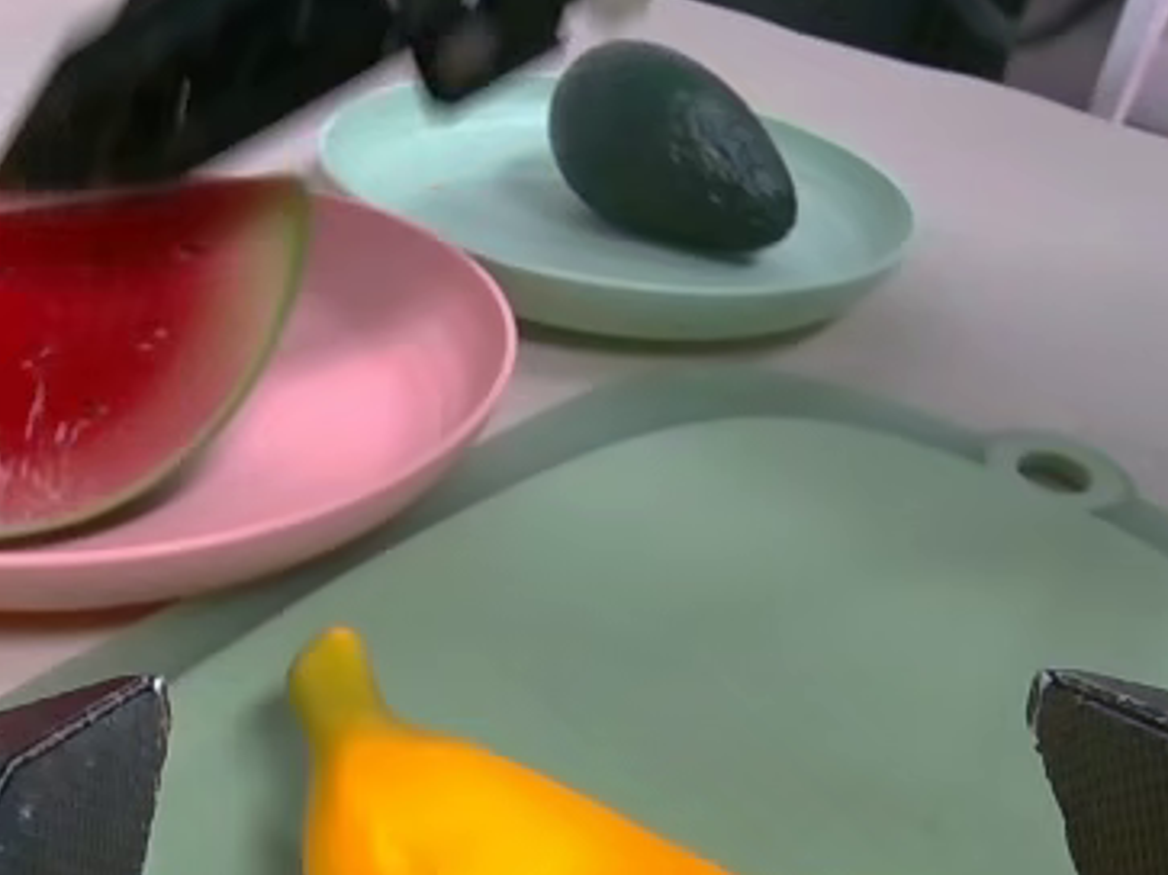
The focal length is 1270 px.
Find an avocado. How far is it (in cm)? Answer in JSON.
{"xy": [674, 143], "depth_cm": 39.5}
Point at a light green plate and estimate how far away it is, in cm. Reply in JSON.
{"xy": [812, 233], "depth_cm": 42.4}
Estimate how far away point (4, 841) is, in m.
0.071
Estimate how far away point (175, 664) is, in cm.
23.4
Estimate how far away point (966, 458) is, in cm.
32.9
